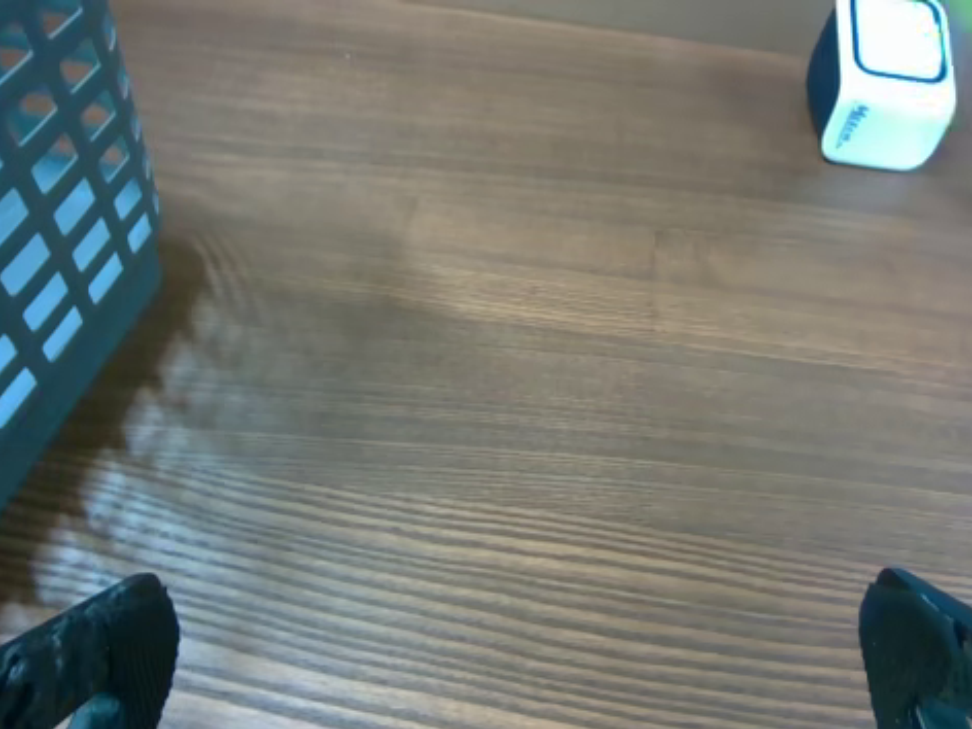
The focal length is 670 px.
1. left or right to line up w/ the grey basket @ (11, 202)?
left
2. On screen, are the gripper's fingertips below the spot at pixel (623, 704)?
no
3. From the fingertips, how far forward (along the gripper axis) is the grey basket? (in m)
0.177
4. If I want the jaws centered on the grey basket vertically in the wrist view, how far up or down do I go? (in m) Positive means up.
0.020
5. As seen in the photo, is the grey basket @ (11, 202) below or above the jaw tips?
above
